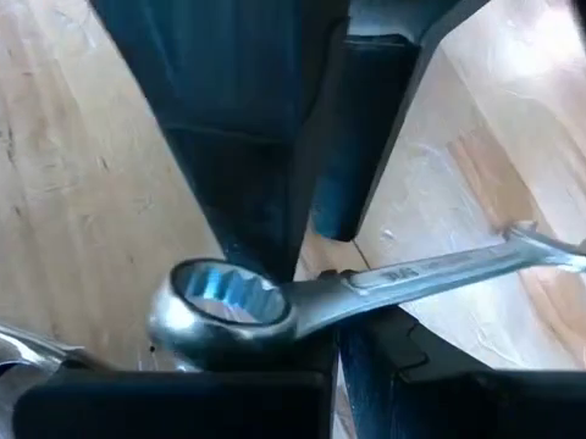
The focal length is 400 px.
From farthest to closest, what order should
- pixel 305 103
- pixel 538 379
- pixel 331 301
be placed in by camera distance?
pixel 331 301, pixel 305 103, pixel 538 379

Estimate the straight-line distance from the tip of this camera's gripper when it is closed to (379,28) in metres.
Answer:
0.066

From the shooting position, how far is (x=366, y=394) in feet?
0.242

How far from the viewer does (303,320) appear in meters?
0.071

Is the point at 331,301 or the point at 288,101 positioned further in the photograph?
the point at 331,301

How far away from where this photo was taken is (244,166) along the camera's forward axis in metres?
0.064

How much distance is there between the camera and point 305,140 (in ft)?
0.200

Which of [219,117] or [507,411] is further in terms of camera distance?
[219,117]

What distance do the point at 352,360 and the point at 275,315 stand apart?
0.022 metres

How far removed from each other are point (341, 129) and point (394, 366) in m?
0.057

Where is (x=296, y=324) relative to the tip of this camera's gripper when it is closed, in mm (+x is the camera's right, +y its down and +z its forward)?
(-13, -1, -39)

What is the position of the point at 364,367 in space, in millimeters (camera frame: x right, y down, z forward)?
(14, 28, 75)

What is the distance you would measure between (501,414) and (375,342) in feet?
0.110

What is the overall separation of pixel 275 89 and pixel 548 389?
45 millimetres

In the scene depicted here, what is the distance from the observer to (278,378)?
0.114 ft

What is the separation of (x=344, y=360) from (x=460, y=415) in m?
0.049

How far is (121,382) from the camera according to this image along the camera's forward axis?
3.5 centimetres

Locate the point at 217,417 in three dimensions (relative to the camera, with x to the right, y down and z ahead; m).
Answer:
(-0.007, 0.018, 0.036)

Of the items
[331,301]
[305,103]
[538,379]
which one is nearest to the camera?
[538,379]

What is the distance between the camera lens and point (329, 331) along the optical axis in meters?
0.074

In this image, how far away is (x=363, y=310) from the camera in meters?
0.078

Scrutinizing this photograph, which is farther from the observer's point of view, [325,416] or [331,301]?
[331,301]

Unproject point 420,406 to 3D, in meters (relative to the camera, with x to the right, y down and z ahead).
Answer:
(0.016, 0.024, 0.050)

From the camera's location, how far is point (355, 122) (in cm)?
9.4
